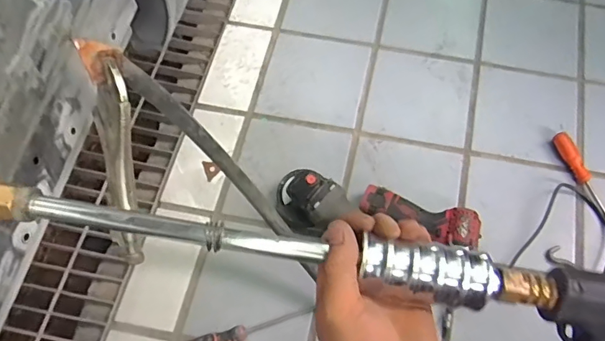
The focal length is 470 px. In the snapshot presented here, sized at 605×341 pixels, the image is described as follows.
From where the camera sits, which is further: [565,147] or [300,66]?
[300,66]

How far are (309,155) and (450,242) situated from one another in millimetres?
313

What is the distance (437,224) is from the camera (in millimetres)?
750

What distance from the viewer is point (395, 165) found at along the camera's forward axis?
0.862 metres

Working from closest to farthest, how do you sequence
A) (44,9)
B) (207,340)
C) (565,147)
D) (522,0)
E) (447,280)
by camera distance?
(447,280)
(44,9)
(207,340)
(565,147)
(522,0)

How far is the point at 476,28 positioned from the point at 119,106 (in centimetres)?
78.4

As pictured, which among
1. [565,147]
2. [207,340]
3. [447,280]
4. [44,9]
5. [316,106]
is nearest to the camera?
[447,280]

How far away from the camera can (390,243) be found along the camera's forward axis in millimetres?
325

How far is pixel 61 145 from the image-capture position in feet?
1.673

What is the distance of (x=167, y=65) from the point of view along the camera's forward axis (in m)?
1.036

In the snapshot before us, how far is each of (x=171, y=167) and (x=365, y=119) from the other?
373 mm

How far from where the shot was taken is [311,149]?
902mm

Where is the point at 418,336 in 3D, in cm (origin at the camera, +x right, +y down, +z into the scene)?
(8.1, 11.6, 31.4)

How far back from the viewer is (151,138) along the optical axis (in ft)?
3.156

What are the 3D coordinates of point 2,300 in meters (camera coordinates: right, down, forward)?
(-0.267, 0.119, 0.457)

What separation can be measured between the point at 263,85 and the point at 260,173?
0.209 metres

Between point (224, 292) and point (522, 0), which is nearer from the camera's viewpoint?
point (224, 292)

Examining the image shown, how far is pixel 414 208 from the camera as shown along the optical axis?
2.556 feet

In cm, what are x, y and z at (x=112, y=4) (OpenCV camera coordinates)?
(-20.4, -18.0, 56.7)

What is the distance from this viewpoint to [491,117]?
92.0cm

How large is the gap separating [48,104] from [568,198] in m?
0.781

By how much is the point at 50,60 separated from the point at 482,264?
1.285 feet
